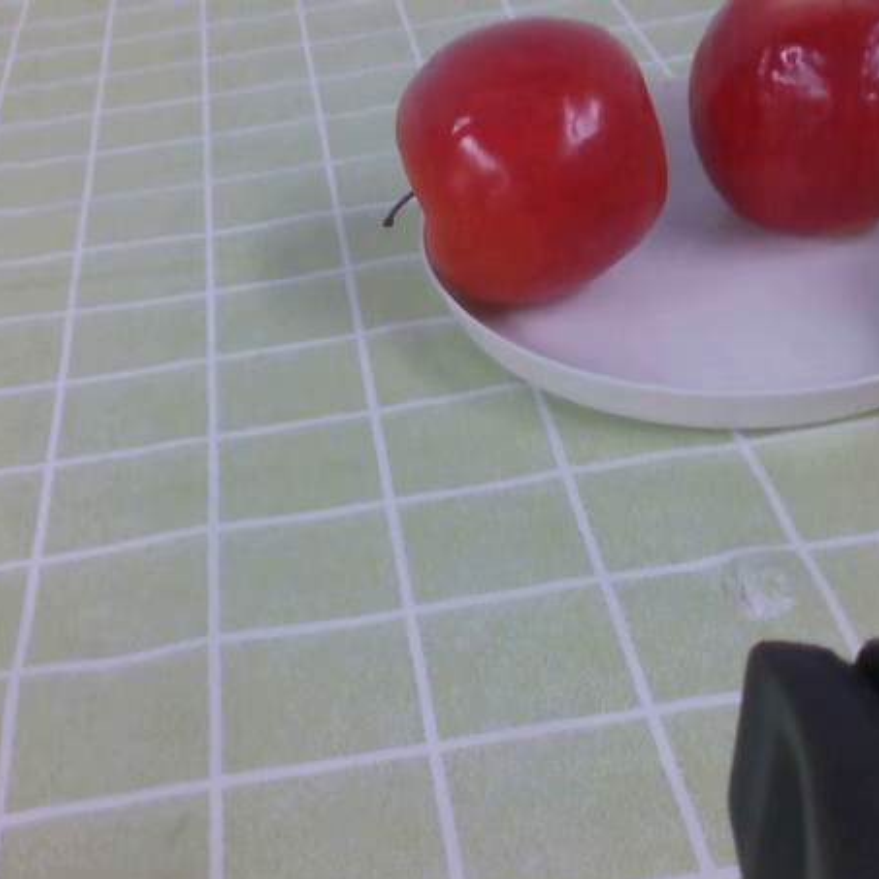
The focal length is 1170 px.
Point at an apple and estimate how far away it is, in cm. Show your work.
Pixel: (528, 125)
Opposite edges: (399, 147), (667, 176)
Apparent span = sqrt((667 - 399)**2 + (176 - 147)**2) = 270 px
Real span ~ 7.7 cm
Distance = focal length * real span / apparent span = 1170 * 7.7 / 270 = 33.4 cm
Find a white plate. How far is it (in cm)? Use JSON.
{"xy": [730, 325], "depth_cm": 35.0}
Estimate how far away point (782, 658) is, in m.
0.106
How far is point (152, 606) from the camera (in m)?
0.298
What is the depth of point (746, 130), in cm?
34.4
